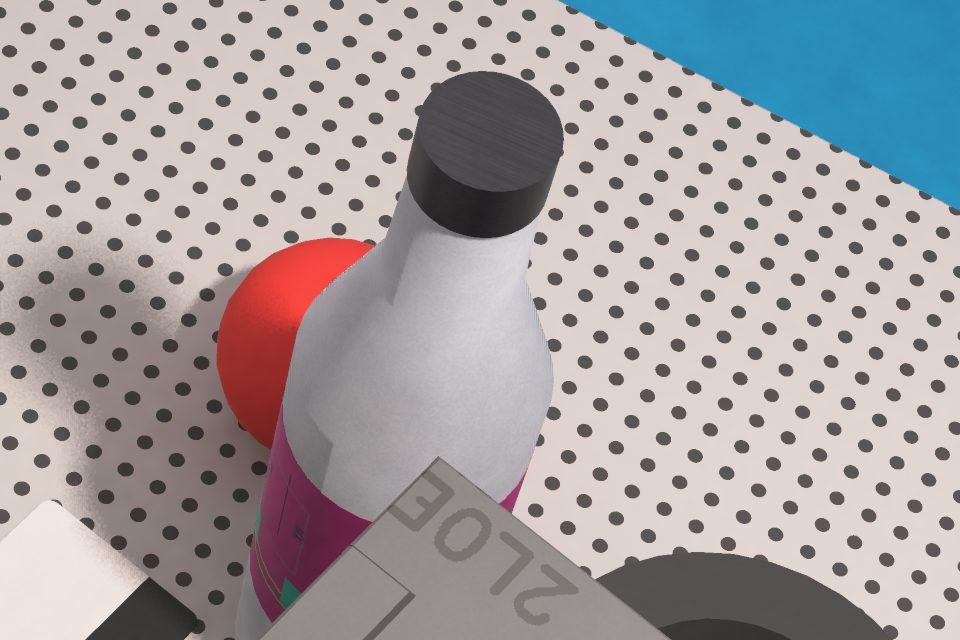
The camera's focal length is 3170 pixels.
In this picture, how far from the camera is the bottle at (416, 344), in millimetres? A rough figure will do.
Approx. 685 mm
Need depth of the spot at (395, 551) from the camera. (Unit: millimetres) A rough figure will do.
Approx. 623 mm
I want to know how far the spot at (665, 595) is from the camera. (Unit: millimetres) A rough figure will do.
Approx. 805 mm
